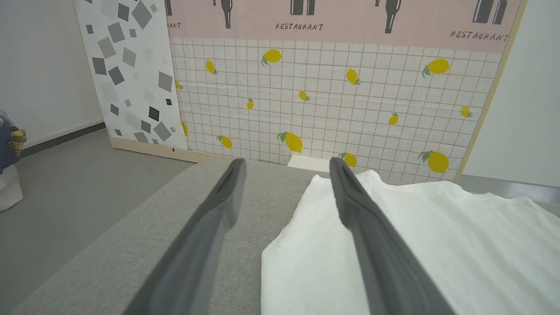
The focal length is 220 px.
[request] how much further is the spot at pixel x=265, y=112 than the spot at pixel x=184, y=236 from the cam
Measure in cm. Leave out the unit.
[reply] 89.4
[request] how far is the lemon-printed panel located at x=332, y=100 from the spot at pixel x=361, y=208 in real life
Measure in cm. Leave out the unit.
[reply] 82.6
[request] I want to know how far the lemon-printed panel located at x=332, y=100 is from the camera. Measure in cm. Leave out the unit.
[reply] 86.9
